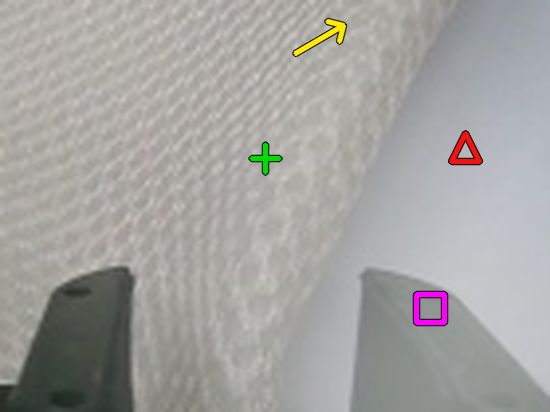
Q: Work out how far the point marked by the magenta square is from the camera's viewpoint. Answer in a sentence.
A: I'd estimate 8.8 centimetres.
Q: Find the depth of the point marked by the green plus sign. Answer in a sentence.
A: The camera is 11.7 centimetres from the point marked by the green plus sign.
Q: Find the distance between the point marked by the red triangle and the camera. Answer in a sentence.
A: That's 14.7 centimetres.
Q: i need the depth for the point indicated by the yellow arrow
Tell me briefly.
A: Roughly 13.4 centimetres.
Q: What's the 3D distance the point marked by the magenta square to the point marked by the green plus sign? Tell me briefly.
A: About 3.7 centimetres.
